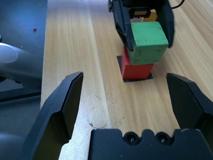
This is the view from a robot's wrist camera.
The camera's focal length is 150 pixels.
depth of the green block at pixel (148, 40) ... 0.168 m
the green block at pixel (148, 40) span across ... 0.039 m
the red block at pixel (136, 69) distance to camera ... 0.205 m
